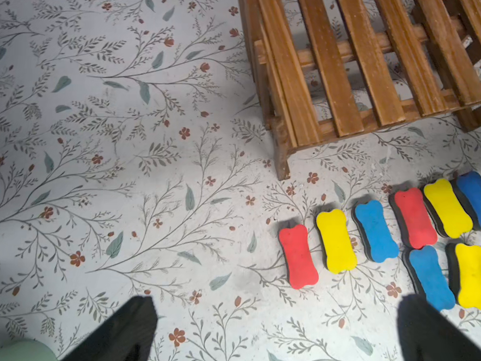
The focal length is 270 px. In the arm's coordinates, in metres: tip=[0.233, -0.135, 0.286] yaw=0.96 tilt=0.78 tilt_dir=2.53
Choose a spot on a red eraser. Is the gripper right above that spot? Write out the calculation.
Red eraser: at (302, 273)
Going straight down, the gripper lands at: (271, 263)
Gap right in the image: about 0.040 m
Gap up in the image: about -0.010 m
Image right, in the arm's axes = (cos(yaw), sin(yaw)) = (cos(0.96), sin(0.96)) = (0.574, 0.819)
Image up, in the arm's axes = (-sin(yaw), cos(yaw)) = (-0.819, 0.574)
Move = gap right * image right + gap up * image up = 0.040 * (0.574, 0.819) + (-0.010) * (-0.819, 0.574) = (0.031, 0.027) m
New position = tip + move = (0.233, -0.135) + (0.031, 0.027) = (0.264, -0.108) m
Length of the move = sqrt(0.031^2 + 0.027^2) = 0.041 m
Lined up (within 0.02 m)? 0.041 >= 0.02, so no
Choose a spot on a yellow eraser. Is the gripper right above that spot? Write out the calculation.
Yellow eraser: at (332, 221)
Going straight down, the gripper lands at: (271, 263)
Gap right in the image: about 0.080 m
Gap up in the image: about 0.048 m
Image right, in the arm's axes = (cos(yaw), sin(yaw)) = (cos(0.96), sin(0.96)) = (0.574, 0.819)
Image up, in the arm's axes = (-sin(yaw), cos(yaw)) = (-0.819, 0.574)
Move = gap right * image right + gap up * image up = 0.080 * (0.574, 0.819) + 0.048 * (-0.819, 0.574) = (0.007, 0.093) m
New position = tip + move = (0.233, -0.135) + (0.007, 0.093) = (0.240, -0.042) m
Length of the move = sqrt(0.007^2 + 0.093^2) = 0.093 m
Lined up (within 0.02 m)? 0.093 >= 0.02, so no
